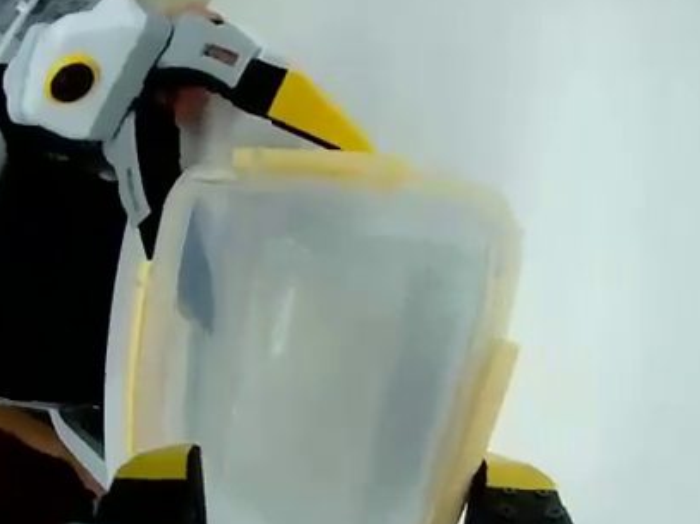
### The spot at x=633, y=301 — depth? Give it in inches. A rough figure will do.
6 inches

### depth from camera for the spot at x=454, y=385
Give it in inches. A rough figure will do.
6 inches

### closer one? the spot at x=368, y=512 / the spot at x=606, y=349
the spot at x=606, y=349

